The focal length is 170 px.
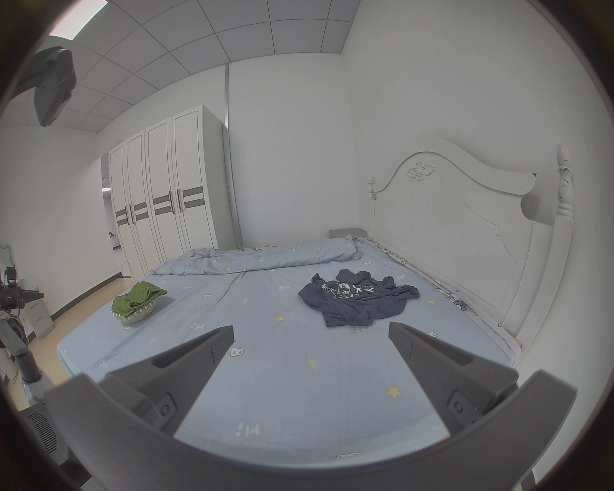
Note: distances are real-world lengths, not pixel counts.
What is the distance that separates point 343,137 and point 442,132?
1494mm

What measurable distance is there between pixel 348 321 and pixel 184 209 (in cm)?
177.1

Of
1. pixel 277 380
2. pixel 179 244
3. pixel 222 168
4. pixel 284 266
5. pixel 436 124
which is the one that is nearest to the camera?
pixel 277 380

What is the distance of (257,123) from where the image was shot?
66.09 inches

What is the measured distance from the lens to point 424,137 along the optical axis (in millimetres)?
647

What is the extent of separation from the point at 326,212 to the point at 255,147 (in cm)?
119.2

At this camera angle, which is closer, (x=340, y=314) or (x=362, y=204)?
(x=340, y=314)

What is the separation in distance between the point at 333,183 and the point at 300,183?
0.398 m

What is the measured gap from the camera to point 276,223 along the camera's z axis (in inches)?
80.40

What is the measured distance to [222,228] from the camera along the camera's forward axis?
1670 millimetres

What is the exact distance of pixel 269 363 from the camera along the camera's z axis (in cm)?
40.4

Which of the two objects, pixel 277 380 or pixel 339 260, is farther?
pixel 339 260

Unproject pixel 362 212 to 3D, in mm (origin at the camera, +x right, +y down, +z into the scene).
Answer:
(657, -392, 1877)

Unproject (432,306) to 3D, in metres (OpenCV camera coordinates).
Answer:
(0.498, 0.237, 0.536)

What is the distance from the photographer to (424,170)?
699 millimetres

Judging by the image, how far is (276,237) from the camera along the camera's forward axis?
6.857ft

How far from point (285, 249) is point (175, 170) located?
4.658ft

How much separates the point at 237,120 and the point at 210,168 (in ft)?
2.648

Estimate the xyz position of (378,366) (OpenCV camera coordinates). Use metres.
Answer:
(0.191, 0.319, 0.356)

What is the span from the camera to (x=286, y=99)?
160.3 centimetres

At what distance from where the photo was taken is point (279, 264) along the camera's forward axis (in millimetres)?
1070

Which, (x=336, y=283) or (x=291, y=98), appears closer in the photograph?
(x=336, y=283)

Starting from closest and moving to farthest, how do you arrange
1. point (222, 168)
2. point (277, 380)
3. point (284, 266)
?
point (277, 380) → point (284, 266) → point (222, 168)
